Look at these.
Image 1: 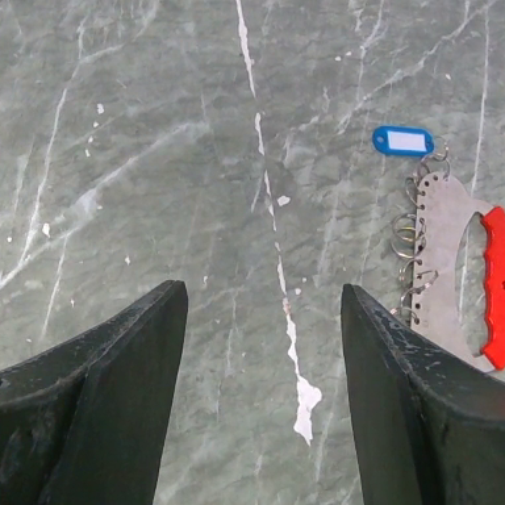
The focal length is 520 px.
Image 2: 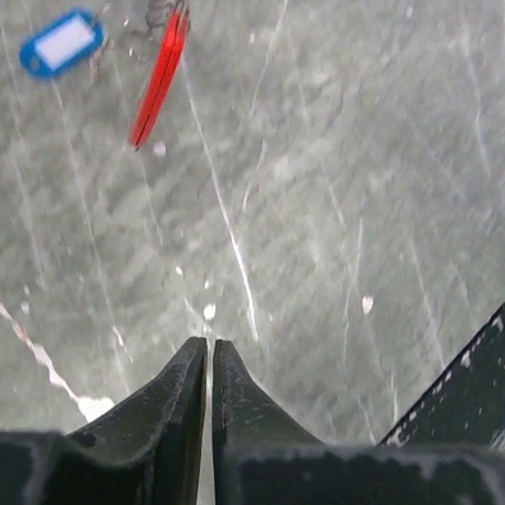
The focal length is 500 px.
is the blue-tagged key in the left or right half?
left
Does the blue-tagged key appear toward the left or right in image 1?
right
